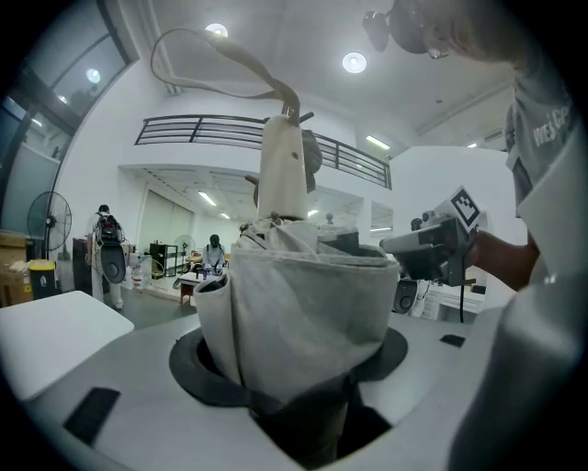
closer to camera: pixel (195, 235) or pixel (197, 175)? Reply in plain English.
The nearer one is pixel (197, 175).

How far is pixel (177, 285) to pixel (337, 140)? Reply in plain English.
I get 5.30 m.

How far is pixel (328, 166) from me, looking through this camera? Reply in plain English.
About 2.44 m from the camera.

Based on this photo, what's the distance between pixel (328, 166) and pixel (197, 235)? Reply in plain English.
Looks like 5.50 m.

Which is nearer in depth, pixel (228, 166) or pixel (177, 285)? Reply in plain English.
Pixel (228, 166) sits closer.

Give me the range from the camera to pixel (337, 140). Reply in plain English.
Estimated at 2.74 m.

